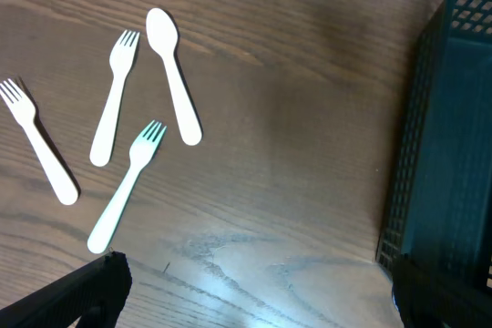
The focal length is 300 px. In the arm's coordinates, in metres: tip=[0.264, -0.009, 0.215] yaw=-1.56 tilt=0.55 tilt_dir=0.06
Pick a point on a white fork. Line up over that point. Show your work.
White fork: at (19, 103)
Where the gripper would land: (261, 215)
Gap right in the picture ≈ -0.282 m
Gap up in the picture ≈ 0.124 m
Picture right, in the arm's axes = (cos(yaw), sin(yaw)) = (cos(-1.56), sin(-1.56)) = (0.011, -1.000)
Picture up, in the arm's axes = (-sin(yaw), cos(yaw)) = (1.000, 0.011)
Move = gap right × picture right + gap up × picture up = -0.282 × (0.011, -1.000) + 0.124 × (1.000, 0.011) = (0.121, 0.283) m
New position = tip + move = (0.264, -0.009) + (0.121, 0.283) = (0.385, 0.274) m
Distance to move = √(0.121² + 0.283²) = 0.308 m
Already lined up (within 0.02 m)? 0.308 ≥ 0.02, so no
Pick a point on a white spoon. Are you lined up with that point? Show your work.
White spoon: at (160, 30)
Where the gripper would land: (261, 215)
Gap right in the picture ≈ -0.117 m
Gap up in the picture ≈ 0.207 m
Picture right, in the arm's axes = (cos(yaw), sin(yaw)) = (cos(-1.56), sin(-1.56)) = (0.011, -1.000)
Picture up, in the arm's axes = (-sin(yaw), cos(yaw)) = (1.000, 0.011)
Move = gap right × picture right + gap up × picture up = -0.117 × (0.011, -1.000) + 0.207 × (1.000, 0.011) = (0.206, 0.119) m
New position = tip + move = (0.264, -0.009) + (0.206, 0.119) = (0.470, 0.110) m
Distance to move = √(0.206² + 0.119²) = 0.238 m
Lined up (within 0.02 m)? 0.238 ≥ 0.02, so no
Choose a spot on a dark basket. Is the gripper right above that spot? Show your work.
Dark basket: at (465, 220)
Where the gripper would land: (261, 215)
Gap right in the picture ≈ 0.213 m
Gap up in the picture ≈ -0.001 m
Picture right, in the arm's axes = (cos(yaw), sin(yaw)) = (cos(-1.56), sin(-1.56)) = (0.011, -1.000)
Picture up, in the arm's axes = (-sin(yaw), cos(yaw)) = (1.000, 0.011)
Move = gap right × picture right + gap up × picture up = 0.213 × (0.011, -1.000) + (-0.001) × (1.000, 0.011) = (0.001, -0.213) m
New position = tip + move = (0.264, -0.009) + (0.001, -0.213) = (0.265, -0.222) m
Distance to move = √(0.001² + (-0.213)²) = 0.213 m
Lined up (within 0.02 m)? 0.213 ≥ 0.02, so no
